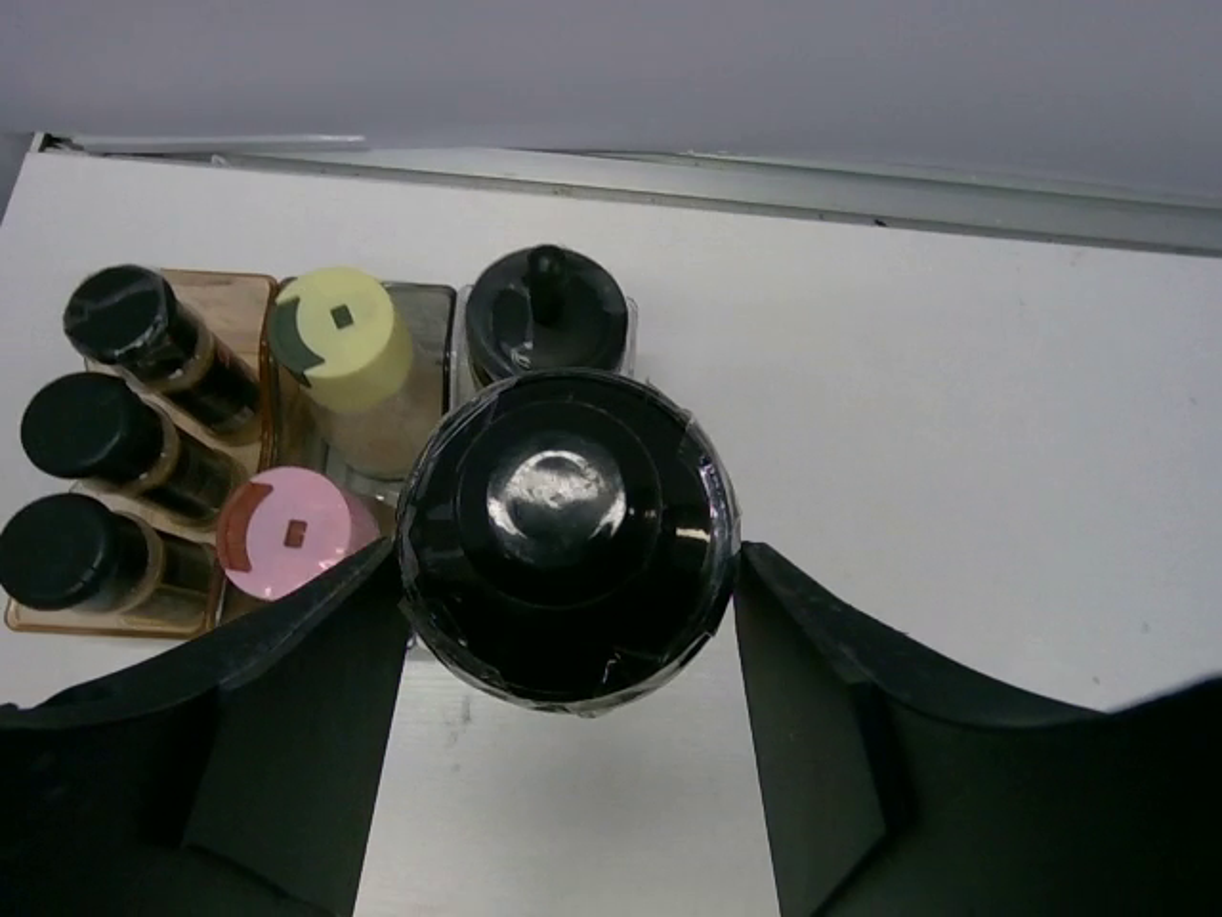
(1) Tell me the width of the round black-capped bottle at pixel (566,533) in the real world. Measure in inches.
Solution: 2.4 inches.
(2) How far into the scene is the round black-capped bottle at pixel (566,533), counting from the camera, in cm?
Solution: 12.3 centimetres.
